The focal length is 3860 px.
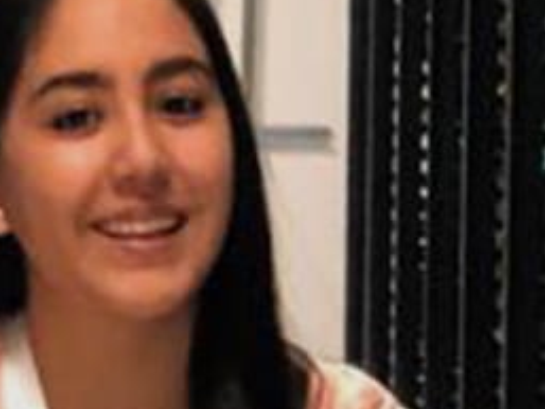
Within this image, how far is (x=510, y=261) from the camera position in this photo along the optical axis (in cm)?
701

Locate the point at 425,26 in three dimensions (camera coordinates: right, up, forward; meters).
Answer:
(0.35, 0.42, 9.19)

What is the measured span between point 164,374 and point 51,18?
0.24m

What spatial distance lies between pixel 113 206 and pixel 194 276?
73 mm

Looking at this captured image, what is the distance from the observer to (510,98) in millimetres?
6936

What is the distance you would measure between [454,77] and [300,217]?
502 cm

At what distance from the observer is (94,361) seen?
2457mm

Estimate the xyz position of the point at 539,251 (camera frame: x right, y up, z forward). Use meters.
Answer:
(0.47, -0.08, 7.03)

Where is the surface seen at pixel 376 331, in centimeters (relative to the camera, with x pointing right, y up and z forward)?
(28, -34, 1051)

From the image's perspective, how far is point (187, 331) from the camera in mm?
2475

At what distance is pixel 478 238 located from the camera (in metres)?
7.77

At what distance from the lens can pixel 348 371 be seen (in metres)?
2.62

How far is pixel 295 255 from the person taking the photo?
13.4 m

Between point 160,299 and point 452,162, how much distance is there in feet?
19.4

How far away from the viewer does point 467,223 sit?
305 inches

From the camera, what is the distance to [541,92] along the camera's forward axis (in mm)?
6956
